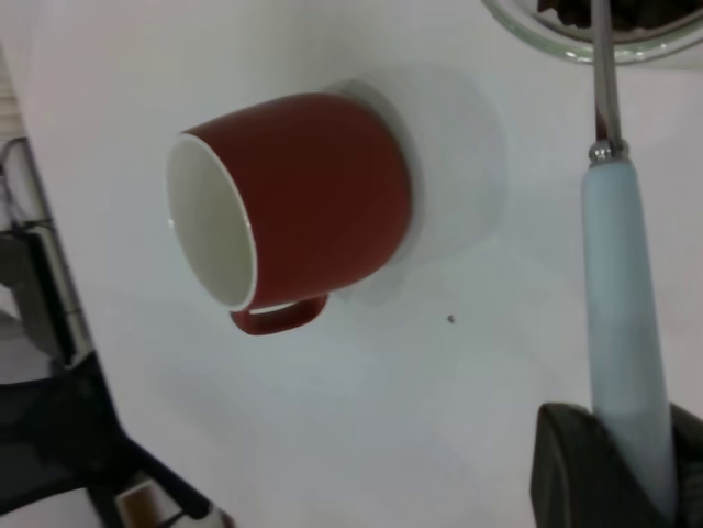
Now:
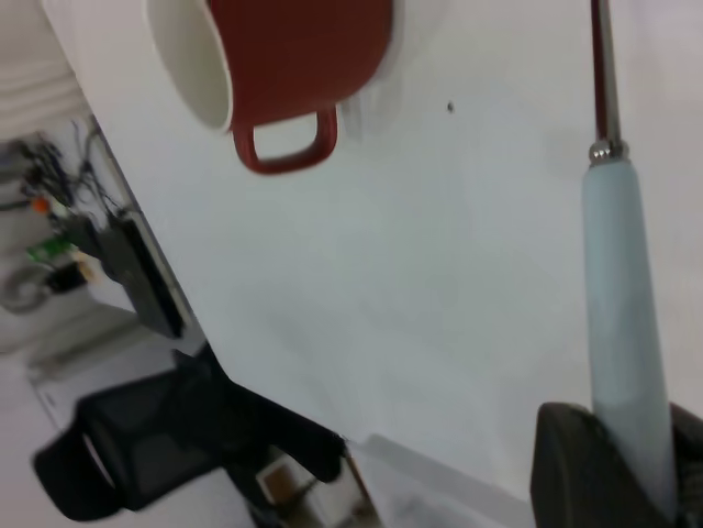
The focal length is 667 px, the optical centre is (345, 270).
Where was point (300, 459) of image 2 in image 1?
[169, 492]
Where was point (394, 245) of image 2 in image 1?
[357, 403]
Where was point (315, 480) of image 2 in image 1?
[181, 513]
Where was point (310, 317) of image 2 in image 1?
[241, 422]
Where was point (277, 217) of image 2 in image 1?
[229, 323]
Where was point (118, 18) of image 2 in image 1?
[88, 76]
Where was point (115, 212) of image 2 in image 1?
[22, 223]
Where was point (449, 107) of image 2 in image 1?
[450, 319]
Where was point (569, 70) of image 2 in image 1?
[580, 347]
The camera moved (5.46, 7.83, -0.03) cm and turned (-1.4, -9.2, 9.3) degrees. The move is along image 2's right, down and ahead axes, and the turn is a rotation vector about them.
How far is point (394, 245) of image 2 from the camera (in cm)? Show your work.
Same point in image 1: (357, 403)
Lens distortion: small
With the camera's turn undone = (357, 403) rotated by (1.4, 9.2, -9.3) degrees = (485, 376)
Parallax in y = 376 − 245 = 131 px
Pixels from centre = 376 − 270 = 106 px
Depth = (focal length × move down − pixels from centre × move ahead) ÷ parallax = (667 × 7.83 − 106 × (-0.03)) ÷ 131 = (5222.61 − (-3.18)) ÷ 131 = 5225.79 ÷ 131 = 39.9 cm
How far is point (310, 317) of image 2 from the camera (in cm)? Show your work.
Same point in image 1: (241, 422)
Lens distortion: small
With the camera's turn undone = (241, 422) rotated by (1.4, 9.2, -9.3) degrees = (373, 410)
Parallax in y = 410 − 317 = 93 px
Pixels from centre = 410 − 270 = 140 px
Depth = (focal length × move down − pixels from centre × move ahead) ÷ parallax = (667 × 7.83 − 140 × (-0.03)) ÷ 93 = (5222.61 − (-4.2)) ÷ 93 = 5226.81 ÷ 93 = 56.2 cm
